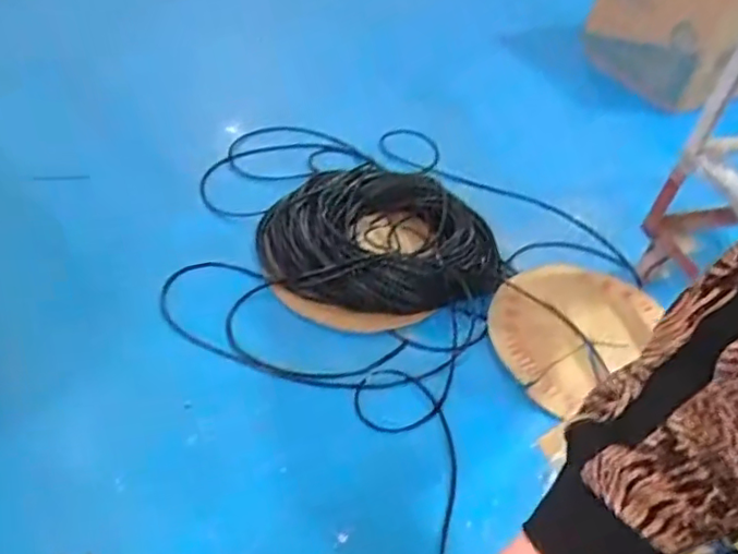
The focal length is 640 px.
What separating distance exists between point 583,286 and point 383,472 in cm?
71.3

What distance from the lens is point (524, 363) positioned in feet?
4.64

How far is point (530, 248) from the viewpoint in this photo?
1.70 m

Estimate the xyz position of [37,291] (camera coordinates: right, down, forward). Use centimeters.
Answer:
(-75.2, 3.3, 143.4)

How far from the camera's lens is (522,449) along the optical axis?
128.0cm

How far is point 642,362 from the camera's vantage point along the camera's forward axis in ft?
1.30

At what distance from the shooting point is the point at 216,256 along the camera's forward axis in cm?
150.4

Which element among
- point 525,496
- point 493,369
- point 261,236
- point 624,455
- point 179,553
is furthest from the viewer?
point 261,236

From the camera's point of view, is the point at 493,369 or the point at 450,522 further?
the point at 493,369

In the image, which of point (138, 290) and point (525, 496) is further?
point (138, 290)

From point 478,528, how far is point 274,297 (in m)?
0.65

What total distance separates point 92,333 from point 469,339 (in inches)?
33.83

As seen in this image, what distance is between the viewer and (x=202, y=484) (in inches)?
46.61

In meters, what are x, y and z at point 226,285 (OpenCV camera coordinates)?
(-0.336, 0.019, 1.503)

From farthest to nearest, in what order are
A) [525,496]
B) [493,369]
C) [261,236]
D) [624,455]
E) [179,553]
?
[261,236] > [493,369] > [525,496] > [179,553] > [624,455]

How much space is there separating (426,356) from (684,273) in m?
0.68

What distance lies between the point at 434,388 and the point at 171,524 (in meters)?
0.58

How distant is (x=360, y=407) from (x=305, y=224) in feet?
1.63

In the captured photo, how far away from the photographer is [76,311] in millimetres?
1457

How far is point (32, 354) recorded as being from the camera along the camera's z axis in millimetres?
1398

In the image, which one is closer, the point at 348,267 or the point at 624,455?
the point at 624,455

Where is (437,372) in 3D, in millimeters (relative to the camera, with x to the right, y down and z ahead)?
(148, 206, 1400)

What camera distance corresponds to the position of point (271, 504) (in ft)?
3.83
